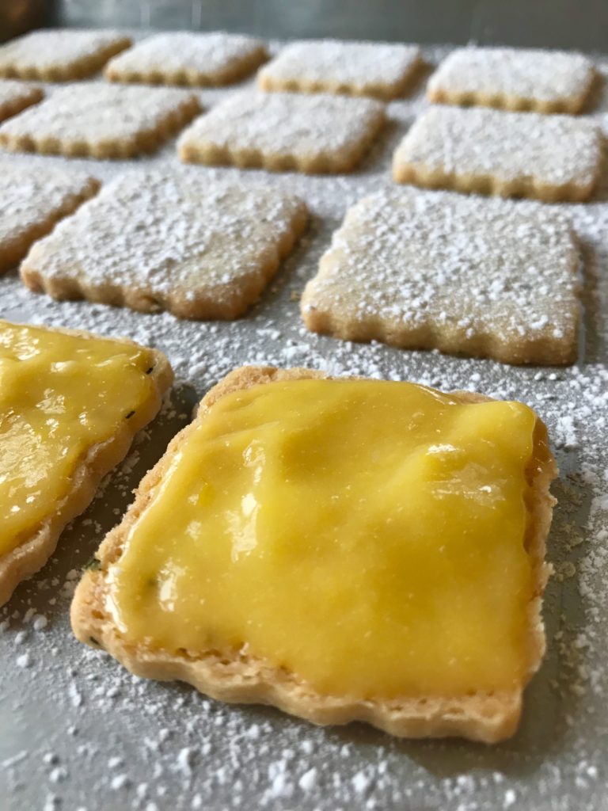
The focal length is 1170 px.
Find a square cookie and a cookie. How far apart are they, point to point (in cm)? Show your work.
Square cookie: at (169, 245), depth ≈ 22.2 cm
Cookie: at (338, 553), depth ≈ 16.2 cm
Gap across the image ≈ 5.9 cm
Depth gap = 22.2 - 16.2 = 6.0 cm
Straight-line distance = sqrt(gap across the image^2 + depth gap^2) = sqrt(5.9^2 + 6.0^2) = 8.4 cm
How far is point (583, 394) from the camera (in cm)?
19.6
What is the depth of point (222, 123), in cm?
26.3
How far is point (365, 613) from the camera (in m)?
0.158
